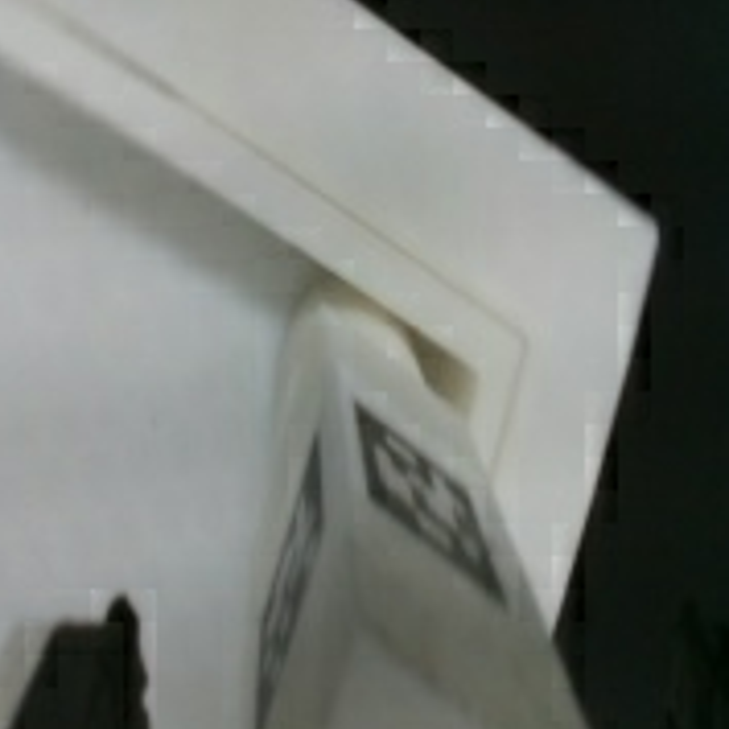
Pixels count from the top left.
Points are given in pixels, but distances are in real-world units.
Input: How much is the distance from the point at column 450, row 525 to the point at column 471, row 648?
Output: 1.6cm
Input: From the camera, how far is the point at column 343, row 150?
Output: 11.8cm
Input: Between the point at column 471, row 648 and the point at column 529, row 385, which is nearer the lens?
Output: the point at column 471, row 648
